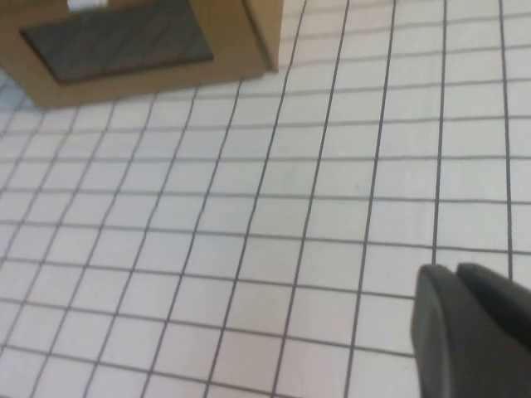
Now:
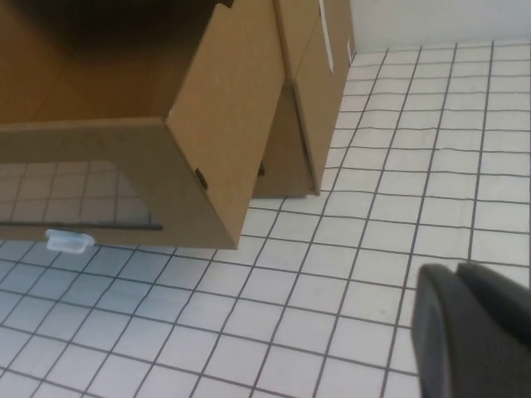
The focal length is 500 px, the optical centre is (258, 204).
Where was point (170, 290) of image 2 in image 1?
[136, 197]
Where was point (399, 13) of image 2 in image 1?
out of view
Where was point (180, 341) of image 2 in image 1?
[156, 247]
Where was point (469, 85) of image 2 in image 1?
out of view
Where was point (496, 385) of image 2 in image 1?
on the gripper
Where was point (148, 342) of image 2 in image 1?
[123, 253]
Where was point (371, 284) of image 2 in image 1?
[342, 161]
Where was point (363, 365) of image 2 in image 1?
[342, 243]
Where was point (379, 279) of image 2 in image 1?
[350, 154]
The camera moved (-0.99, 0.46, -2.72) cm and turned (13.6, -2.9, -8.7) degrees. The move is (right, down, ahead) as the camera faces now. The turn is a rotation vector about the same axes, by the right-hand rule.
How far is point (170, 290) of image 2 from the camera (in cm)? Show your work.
Same point in image 1: (136, 197)
Lens distortion: small
With the camera's turn undone = (136, 197) rotated by (-13.6, 2.9, 8.7) degrees = (154, 300)
Disparity in x = 154 - 170 = -16 px
Pixels from centre = 154 - 258 = -104 px
Depth = (focal length * move right - pixels from centre * move ahead) / disparity = (500 * (-0.99) - (-104) * (-2.72)) / (-16) = (-495 - 282.88) / (-16) = -777.88 / (-16) = 48.6 cm
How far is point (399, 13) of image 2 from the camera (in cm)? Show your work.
Same point in image 1: out of view, so can't triangulate
Estimated depth ~ 70.9 cm
